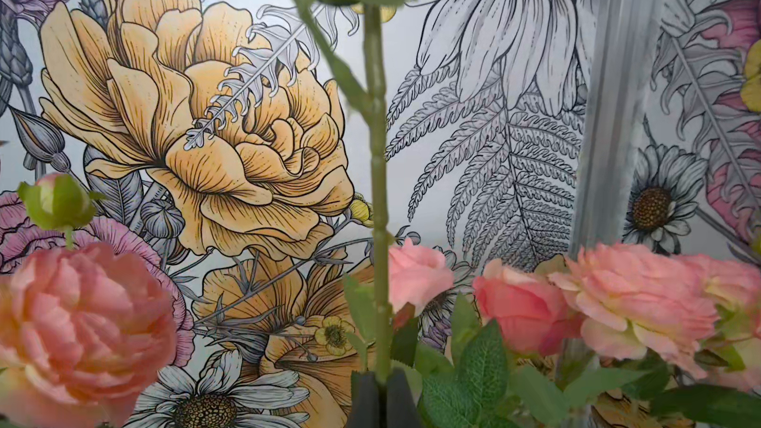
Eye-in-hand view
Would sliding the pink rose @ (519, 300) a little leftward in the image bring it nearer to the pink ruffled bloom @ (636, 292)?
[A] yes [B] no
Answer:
[B]
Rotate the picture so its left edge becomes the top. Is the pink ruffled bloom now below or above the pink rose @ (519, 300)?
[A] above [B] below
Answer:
[B]
